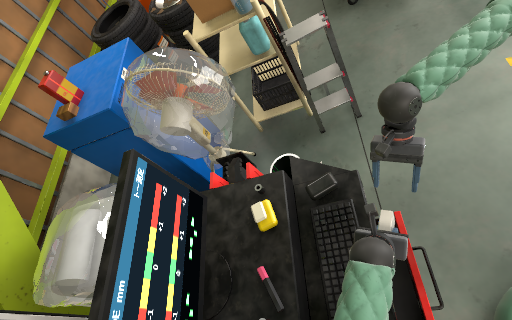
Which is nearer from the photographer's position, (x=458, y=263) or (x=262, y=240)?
(x=262, y=240)

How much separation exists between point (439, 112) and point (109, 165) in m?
2.03

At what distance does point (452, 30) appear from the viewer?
2.06 meters

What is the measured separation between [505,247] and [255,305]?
1.30 meters

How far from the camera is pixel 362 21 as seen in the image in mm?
2460

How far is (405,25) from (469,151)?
1119mm

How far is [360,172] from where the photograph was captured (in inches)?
74.05

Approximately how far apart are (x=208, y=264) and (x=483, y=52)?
2.922 feet

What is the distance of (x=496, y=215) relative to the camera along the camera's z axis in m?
1.48

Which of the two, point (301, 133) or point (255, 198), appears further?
point (301, 133)

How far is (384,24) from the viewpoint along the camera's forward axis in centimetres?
234.5

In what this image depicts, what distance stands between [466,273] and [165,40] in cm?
293.7

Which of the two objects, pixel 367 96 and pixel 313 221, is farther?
pixel 367 96

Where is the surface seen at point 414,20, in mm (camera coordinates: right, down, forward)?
(1168, -1028, 2239)

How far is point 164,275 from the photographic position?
0.72 metres

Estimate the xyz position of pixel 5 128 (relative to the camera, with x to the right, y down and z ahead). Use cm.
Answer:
(-184.2, -23.2, 223.4)

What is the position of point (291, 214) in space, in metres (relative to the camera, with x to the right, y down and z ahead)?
(0.110, 0.169, 0.940)

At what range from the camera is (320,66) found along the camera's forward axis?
95.74 inches

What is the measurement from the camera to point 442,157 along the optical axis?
1713 millimetres

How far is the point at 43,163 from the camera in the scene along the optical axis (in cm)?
242.4

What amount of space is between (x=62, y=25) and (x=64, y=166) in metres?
1.43

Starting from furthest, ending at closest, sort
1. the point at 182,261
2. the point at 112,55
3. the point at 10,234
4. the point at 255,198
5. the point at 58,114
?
1. the point at 112,55
2. the point at 58,114
3. the point at 10,234
4. the point at 255,198
5. the point at 182,261

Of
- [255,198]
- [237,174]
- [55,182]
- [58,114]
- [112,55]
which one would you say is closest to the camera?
[255,198]
